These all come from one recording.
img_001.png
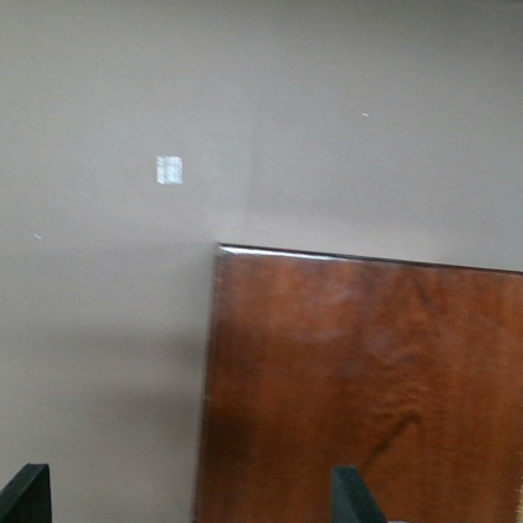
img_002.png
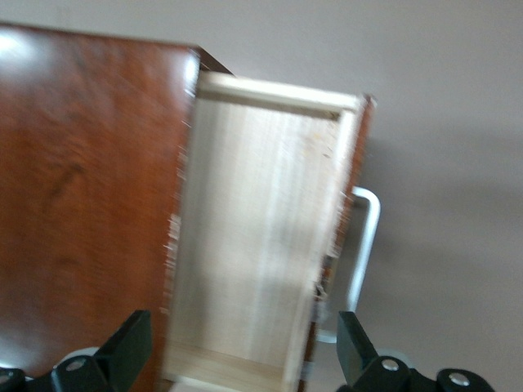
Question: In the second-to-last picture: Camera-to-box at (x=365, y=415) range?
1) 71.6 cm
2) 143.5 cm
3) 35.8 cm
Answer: 3) 35.8 cm

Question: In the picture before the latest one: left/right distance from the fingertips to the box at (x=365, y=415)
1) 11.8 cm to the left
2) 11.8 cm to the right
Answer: 2) 11.8 cm to the right

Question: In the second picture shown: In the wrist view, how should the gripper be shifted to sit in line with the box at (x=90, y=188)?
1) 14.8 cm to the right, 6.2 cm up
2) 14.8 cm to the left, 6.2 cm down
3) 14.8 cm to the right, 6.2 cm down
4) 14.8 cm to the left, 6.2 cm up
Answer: 4) 14.8 cm to the left, 6.2 cm up

